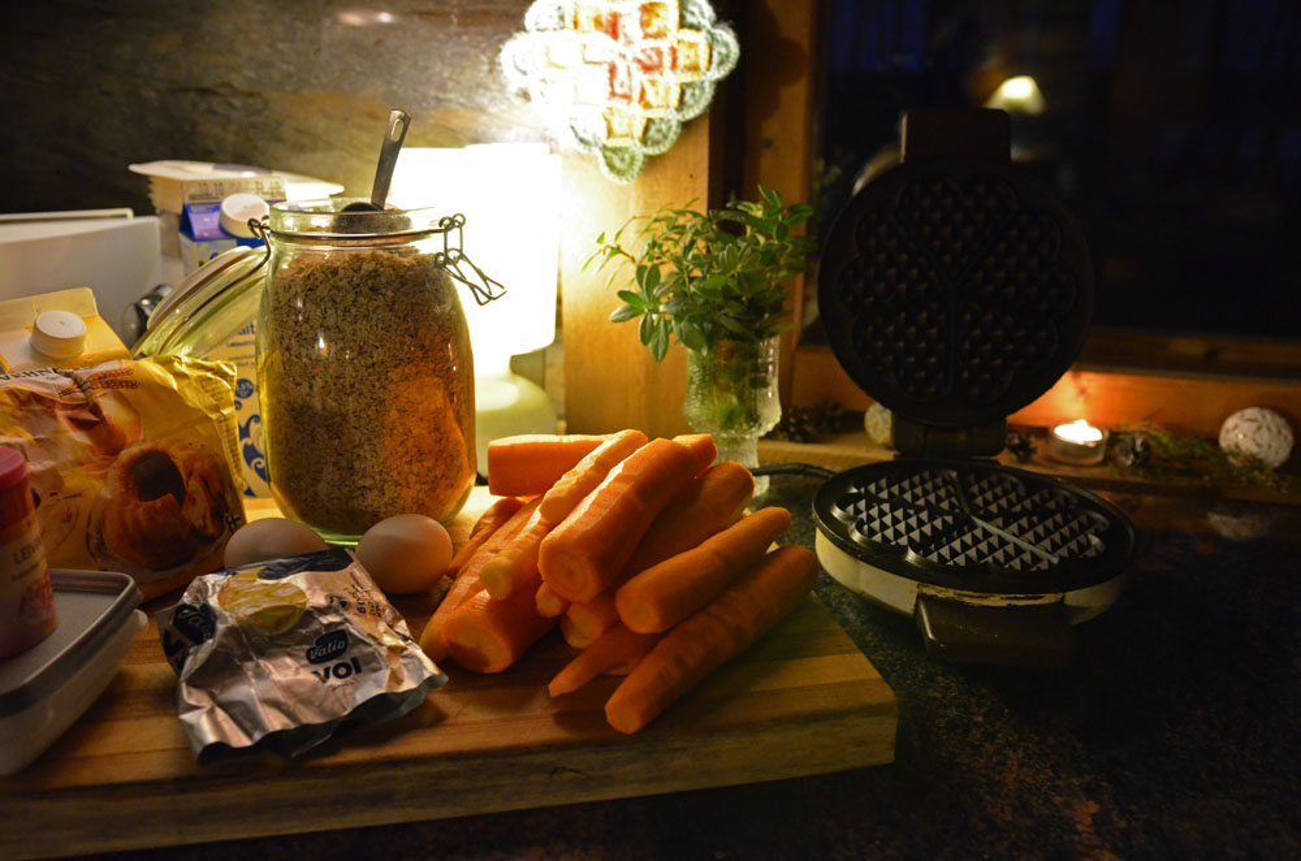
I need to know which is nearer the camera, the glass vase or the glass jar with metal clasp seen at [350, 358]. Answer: The glass jar with metal clasp is closest.
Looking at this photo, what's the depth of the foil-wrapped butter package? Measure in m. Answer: I'd say 0.657 m.
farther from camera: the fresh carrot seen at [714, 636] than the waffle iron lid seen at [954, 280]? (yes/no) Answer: No
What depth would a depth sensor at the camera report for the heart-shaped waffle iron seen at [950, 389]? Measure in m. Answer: 0.856 m or so.
